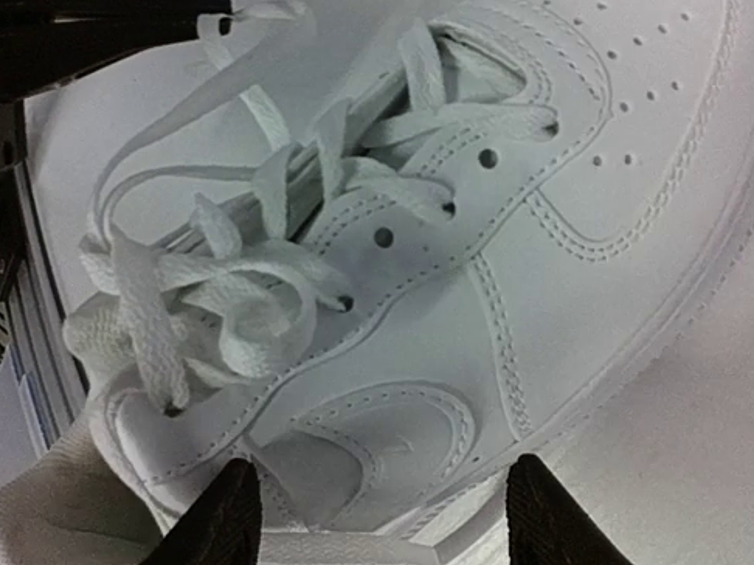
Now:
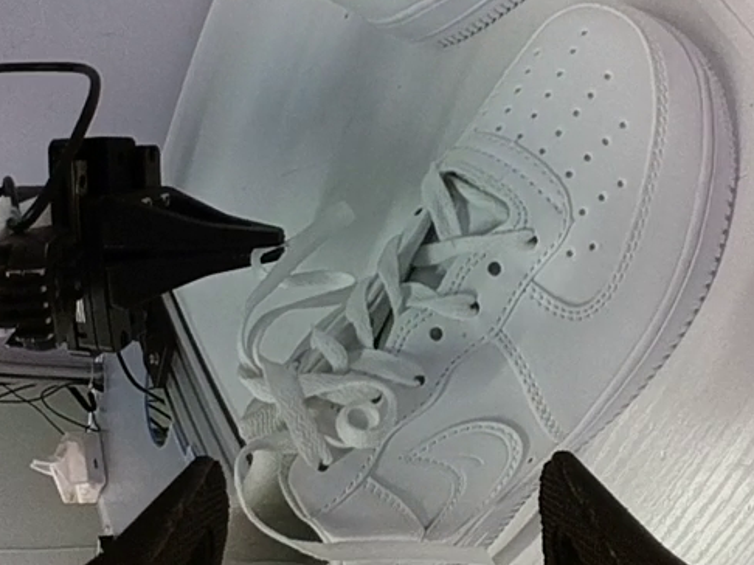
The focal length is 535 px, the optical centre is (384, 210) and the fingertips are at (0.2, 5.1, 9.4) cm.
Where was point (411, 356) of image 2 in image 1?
[341, 263]
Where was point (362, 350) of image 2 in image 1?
[266, 241]
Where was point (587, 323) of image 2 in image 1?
[599, 269]
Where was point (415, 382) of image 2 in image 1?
[337, 305]
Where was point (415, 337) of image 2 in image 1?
[351, 236]
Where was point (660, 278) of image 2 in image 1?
[699, 230]
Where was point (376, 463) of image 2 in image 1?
[254, 420]
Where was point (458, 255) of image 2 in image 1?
[440, 127]
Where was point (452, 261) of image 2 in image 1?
[428, 136]
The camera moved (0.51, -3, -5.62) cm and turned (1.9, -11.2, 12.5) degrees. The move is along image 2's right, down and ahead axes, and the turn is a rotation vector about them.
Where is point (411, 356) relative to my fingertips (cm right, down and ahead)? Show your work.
Same point in image 1: (341, 263)
Lens distortion: small
Without the rotation = (341, 263) rotated by (-1.9, 11.2, -12.5) degrees = (460, 278)
Shift in y = 278 - 356 = -78 px
Pixels from centre = 278 - 210 = 68 px
Depth = (focal length · move down - pixels from centre · move ahead) / shift = (535 · (-3) - 68 · (-5.62)) / (-78) = (-1605 - (-382.16)) / (-78) = -1222.84 / (-78) = 15.7 cm
Right of the camera = (x - centre x) · depth / focal length = (411 - 384) · 15.7 / 535 = 0.8 cm
Down from the camera = (y - centre y) · depth / focal length = (356 - 210) · 15.7 / 535 = 4.3 cm
From the fingertips = (right, down, depth) - fingertips = (0.8, 4.3, 15.7) - (0.2, 5.1, 9.4) = (0.6, -0.8, 6.3) cm
Between the fingers? no
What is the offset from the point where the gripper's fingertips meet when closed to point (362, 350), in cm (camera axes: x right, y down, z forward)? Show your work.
Same point in image 1: (266, 241)
Lens distortion: small
Without the rotation = (266, 241) rotated by (-1.9, 11.2, -12.5) degrees = (383, 271)
Shift in y = 271 - 350 = -79 px
Pixels from centre = 271 - 210 = 61 px
Depth = (focal length · move down - pixels from centre · move ahead) / shift = (535 · (-3) - 61 · (-5.62)) / (-79) = (-1605 - (-342.82)) / (-79) = -1262.18 / (-79) = 16.0 cm
Right of the camera = (x - centre x) · depth / focal length = (362 - 384) · 16.0 / 535 = -0.7 cm
Down from the camera = (y - centre y) · depth / focal length = (350 - 210) · 16.0 / 535 = 4.2 cm
From the fingertips = (right, down, depth) - fingertips = (-0.7, 4.2, 16.0) - (0.2, 5.1, 9.4) = (-0.9, -0.9, 6.6) cm
Between the fingers? no
